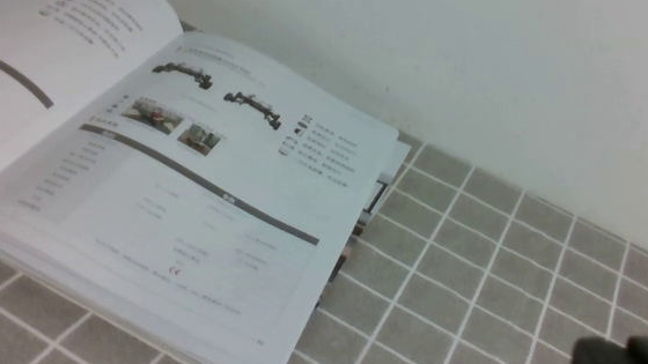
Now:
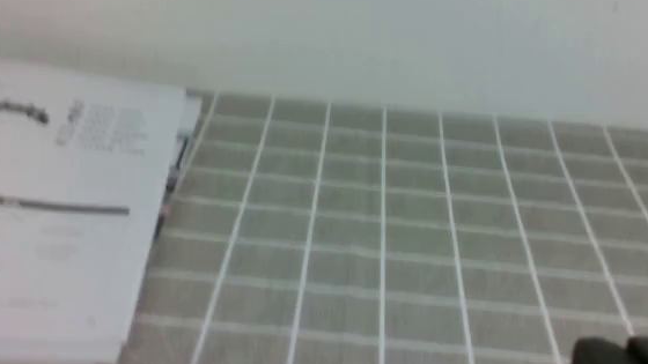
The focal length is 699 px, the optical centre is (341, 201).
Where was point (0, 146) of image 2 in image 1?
[234, 139]
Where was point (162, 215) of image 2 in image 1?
[343, 256]
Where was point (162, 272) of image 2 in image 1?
[328, 313]
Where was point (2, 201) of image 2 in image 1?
[223, 195]
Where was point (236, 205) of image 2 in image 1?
[407, 267]
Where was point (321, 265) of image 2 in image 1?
[463, 362]
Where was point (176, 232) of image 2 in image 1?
[349, 276]
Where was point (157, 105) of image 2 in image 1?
[371, 142]
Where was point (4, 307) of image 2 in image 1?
[196, 299]
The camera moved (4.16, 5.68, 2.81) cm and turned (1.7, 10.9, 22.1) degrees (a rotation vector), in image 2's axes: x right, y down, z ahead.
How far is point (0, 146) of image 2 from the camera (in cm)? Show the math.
In image 1: (234, 139)
Lens distortion: small
With the camera's turn undone = (234, 139) rotated by (-1.7, -10.9, -22.1) degrees = (83, 230)
Disparity in y = 230 - 146 = 84 px
Pixels from centre = 230 - 201 = 29 px
Depth = (focal length * move down - pixels from centre * move ahead) / disparity = (699 * 5.68 - 29 * 2.81) / 84 = (3970.32 - 81.49) / 84 = 3888.83 / 84 = 46.3 cm
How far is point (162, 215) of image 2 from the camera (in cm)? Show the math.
In image 1: (343, 256)
Lens distortion: small
With the camera's turn undone = (343, 256) rotated by (-1.7, -10.9, -22.1) degrees = (237, 298)
Disparity in y = 298 - 215 = 83 px
Pixels from centre = 298 - 201 = 97 px
Depth = (focal length * move down - pixels from centre * move ahead) / disparity = (699 * 5.68 - 97 * 2.81) / 83 = (3970.32 - 272.57) / 83 = 3697.75 / 83 = 44.6 cm
